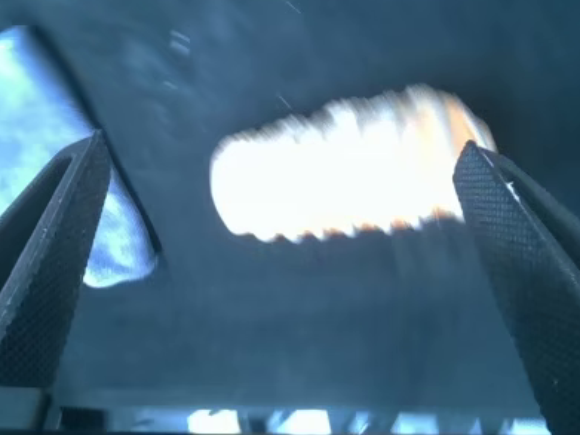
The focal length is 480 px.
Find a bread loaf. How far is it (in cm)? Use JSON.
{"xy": [346, 181], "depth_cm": 23.4}
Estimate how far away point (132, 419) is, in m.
0.52
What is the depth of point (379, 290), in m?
0.31
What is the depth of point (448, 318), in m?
0.31
